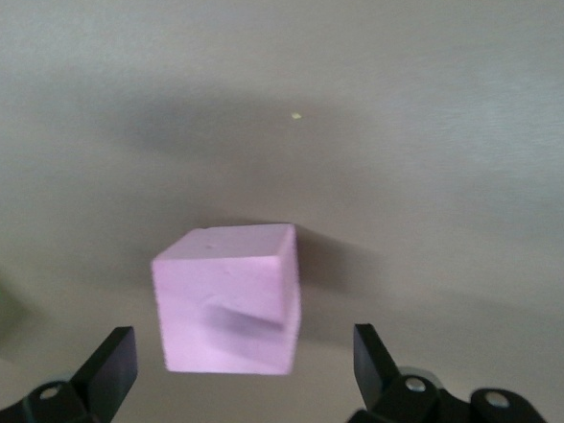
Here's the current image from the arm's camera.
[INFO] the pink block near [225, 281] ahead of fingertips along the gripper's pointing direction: 1 cm.
